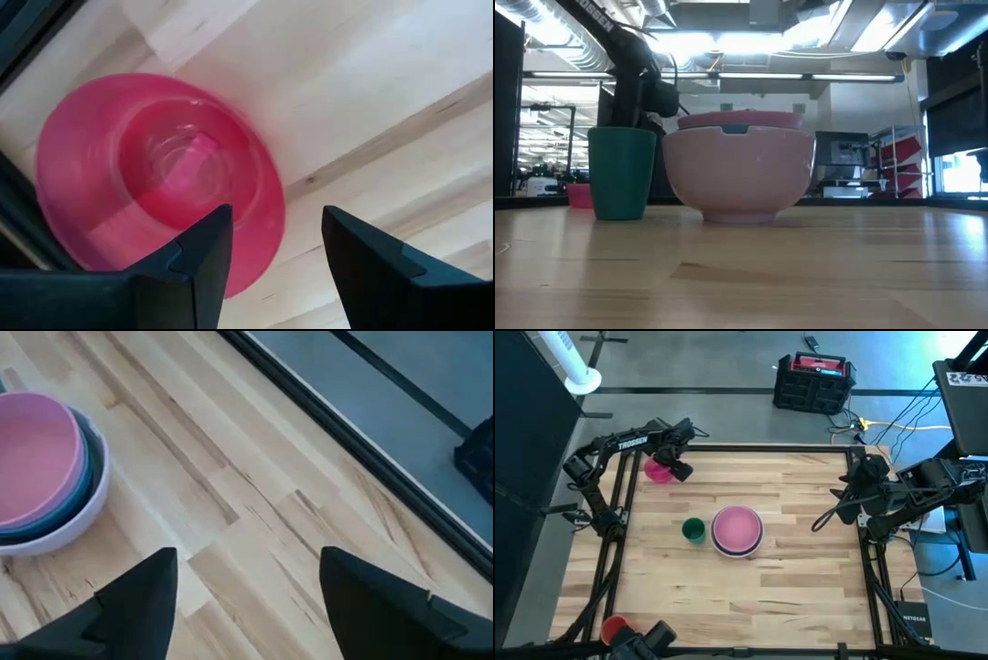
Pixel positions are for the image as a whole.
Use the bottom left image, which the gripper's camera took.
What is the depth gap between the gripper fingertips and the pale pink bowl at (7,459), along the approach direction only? 32.3 centimetres
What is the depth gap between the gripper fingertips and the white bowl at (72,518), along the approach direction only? 26.1 centimetres
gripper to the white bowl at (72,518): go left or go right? left
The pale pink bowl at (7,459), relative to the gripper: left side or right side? left
